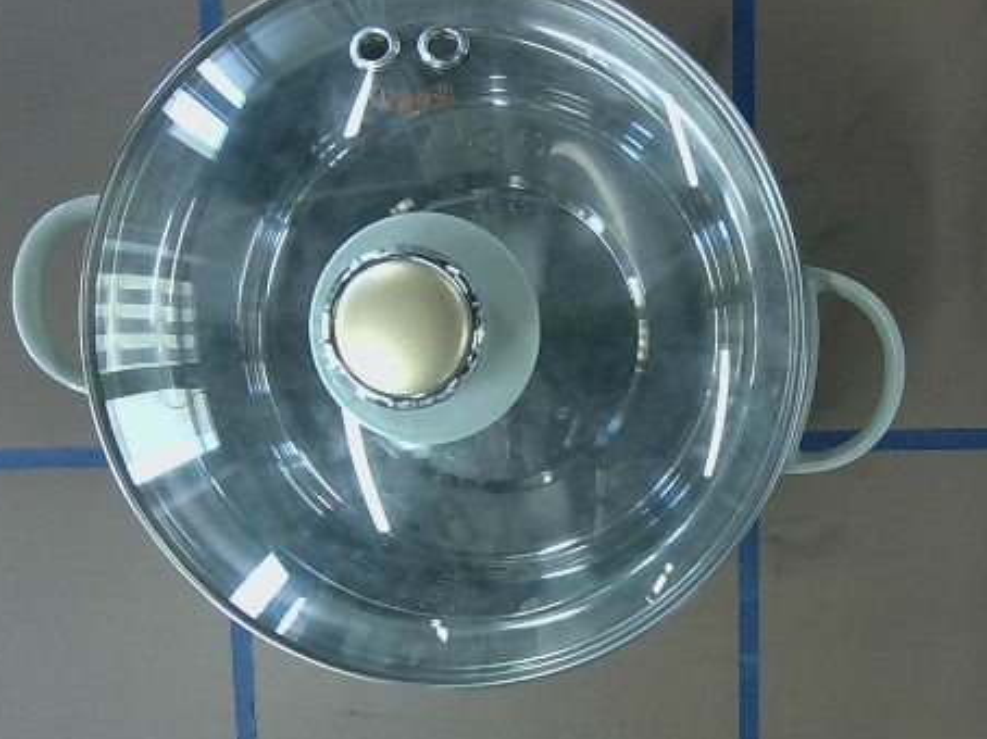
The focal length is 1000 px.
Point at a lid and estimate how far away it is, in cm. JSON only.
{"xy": [444, 314], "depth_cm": 27.2}
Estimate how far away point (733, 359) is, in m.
0.35
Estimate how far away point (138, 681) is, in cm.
48.7
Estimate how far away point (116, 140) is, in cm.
46.3
